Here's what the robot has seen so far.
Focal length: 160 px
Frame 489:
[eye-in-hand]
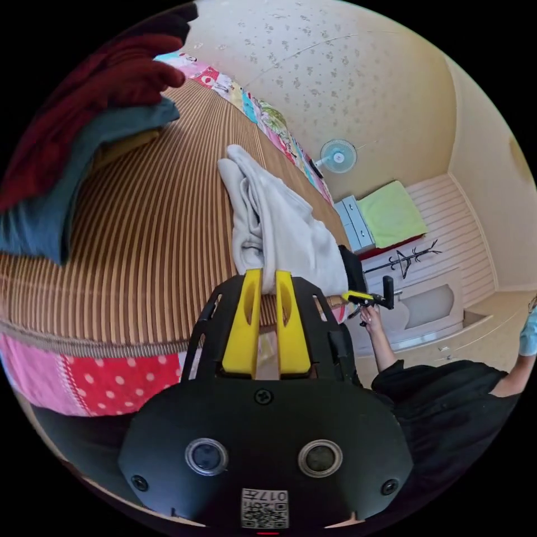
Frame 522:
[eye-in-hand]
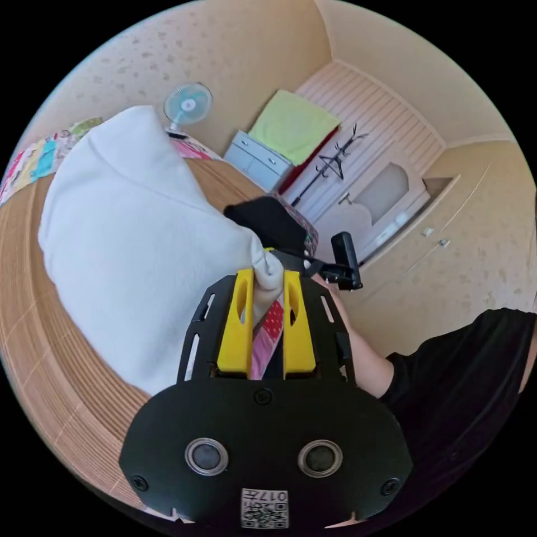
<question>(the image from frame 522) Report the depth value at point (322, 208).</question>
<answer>203.3 cm</answer>
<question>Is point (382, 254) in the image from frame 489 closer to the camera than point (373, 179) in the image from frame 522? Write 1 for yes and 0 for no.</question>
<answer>0</answer>
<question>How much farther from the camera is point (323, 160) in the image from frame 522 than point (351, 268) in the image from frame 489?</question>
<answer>90.8 cm</answer>
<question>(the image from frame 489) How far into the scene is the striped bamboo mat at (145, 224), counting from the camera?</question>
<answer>12.9 cm</answer>
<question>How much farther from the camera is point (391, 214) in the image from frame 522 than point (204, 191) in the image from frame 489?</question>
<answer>151.1 cm</answer>
